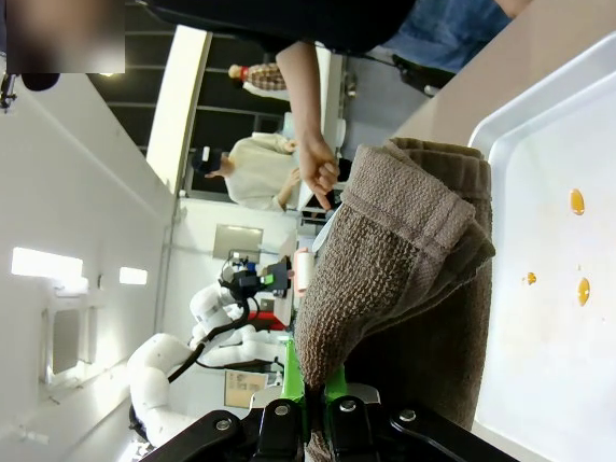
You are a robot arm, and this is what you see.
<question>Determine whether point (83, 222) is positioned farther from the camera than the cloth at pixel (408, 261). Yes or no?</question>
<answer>Yes</answer>
